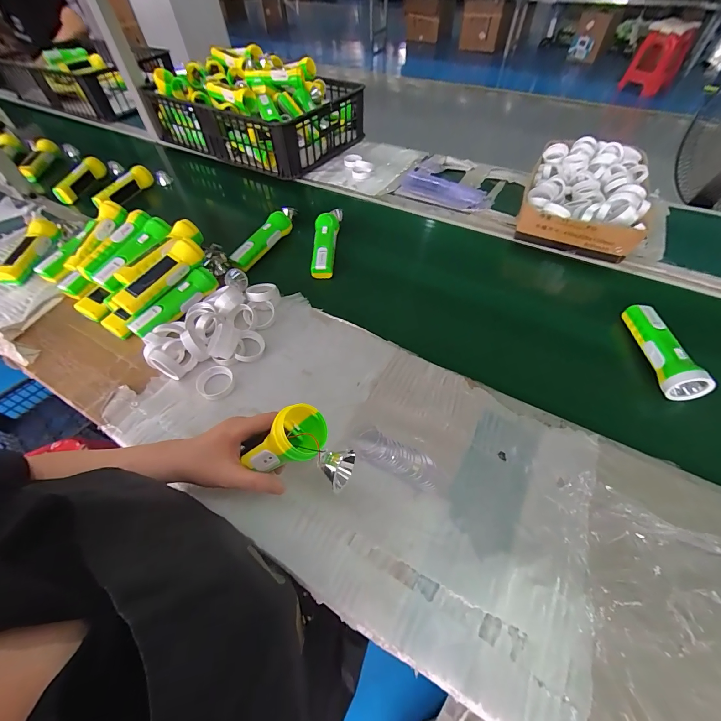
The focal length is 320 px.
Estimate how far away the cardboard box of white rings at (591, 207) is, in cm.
67.6
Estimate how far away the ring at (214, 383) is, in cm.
48.3
